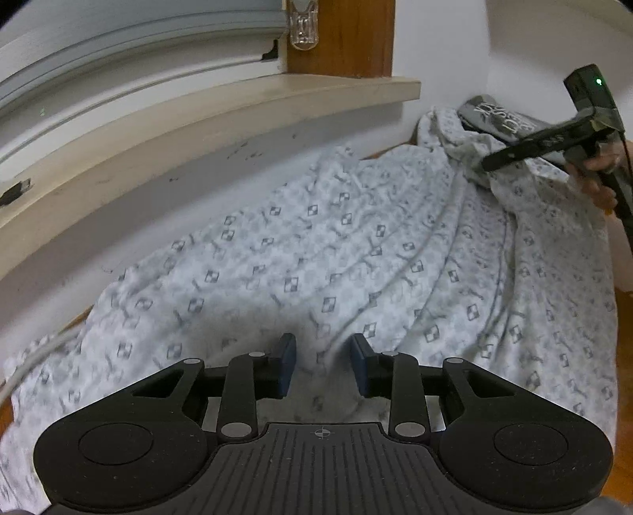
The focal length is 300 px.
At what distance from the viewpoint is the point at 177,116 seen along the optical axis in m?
0.17

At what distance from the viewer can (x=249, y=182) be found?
0.26 m

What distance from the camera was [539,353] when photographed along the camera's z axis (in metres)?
0.15

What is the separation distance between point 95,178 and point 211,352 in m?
0.12

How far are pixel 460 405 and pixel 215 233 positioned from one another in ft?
0.69

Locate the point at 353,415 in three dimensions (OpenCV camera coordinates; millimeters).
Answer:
(15, 73, 135)

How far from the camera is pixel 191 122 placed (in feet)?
0.51

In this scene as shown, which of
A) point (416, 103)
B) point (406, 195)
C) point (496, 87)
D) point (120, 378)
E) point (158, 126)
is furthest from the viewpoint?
point (496, 87)

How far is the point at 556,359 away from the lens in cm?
15.0

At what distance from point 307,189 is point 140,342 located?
19.8cm

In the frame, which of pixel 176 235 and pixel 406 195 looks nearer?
pixel 176 235

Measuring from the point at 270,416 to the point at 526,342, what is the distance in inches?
6.65

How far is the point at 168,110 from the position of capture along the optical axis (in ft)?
0.62

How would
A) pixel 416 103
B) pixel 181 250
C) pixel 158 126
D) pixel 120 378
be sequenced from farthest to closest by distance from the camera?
1. pixel 416 103
2. pixel 181 250
3. pixel 158 126
4. pixel 120 378

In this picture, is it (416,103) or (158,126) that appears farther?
(416,103)

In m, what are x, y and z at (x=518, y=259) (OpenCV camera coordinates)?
(0.168, -0.009, 0.216)

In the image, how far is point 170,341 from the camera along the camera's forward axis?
151 mm

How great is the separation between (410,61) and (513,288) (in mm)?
354

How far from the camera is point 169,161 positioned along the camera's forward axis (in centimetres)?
15.6

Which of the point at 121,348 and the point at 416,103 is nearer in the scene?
the point at 121,348

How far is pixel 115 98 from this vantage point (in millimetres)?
189

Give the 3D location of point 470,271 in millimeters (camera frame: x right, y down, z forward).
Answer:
(116, 2, 212)

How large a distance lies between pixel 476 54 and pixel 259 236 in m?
0.72
